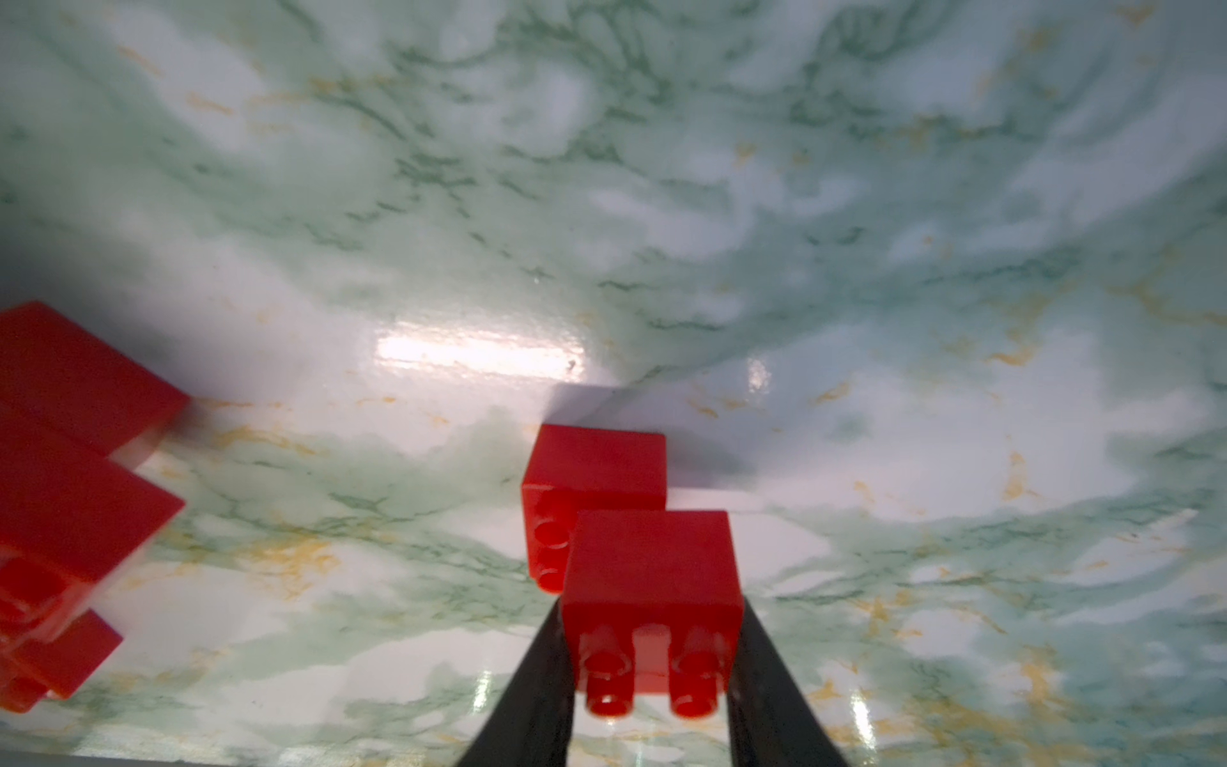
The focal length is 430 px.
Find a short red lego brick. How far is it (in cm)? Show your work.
Pixel: (654, 605)
Edge pixels: (561, 612), (742, 614)
Size in the image = sqrt((742 - 561)^2 + (614 - 612)^2) = 181 px
Physical size ≈ 3.0 cm
Depth = focal length * physical size / size in the image = 430 * 3.0 / 181 = 7.1 cm
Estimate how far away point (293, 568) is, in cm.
13.5
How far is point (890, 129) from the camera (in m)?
0.072
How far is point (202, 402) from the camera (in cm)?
10.3
